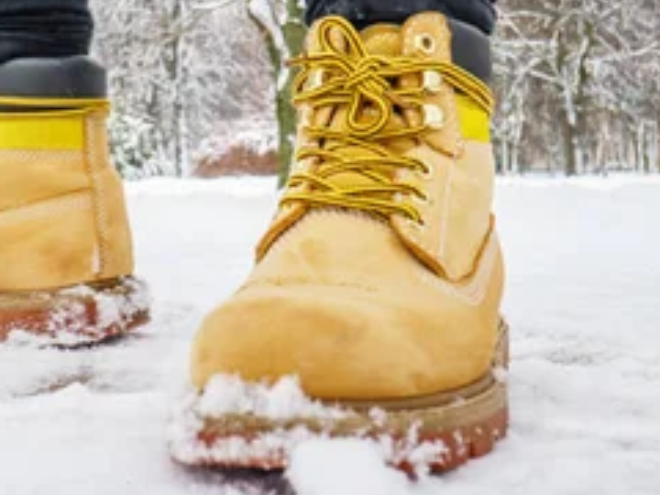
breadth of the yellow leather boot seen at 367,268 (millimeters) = 106
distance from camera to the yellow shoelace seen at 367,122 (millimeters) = 487
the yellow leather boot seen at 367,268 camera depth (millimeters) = 445
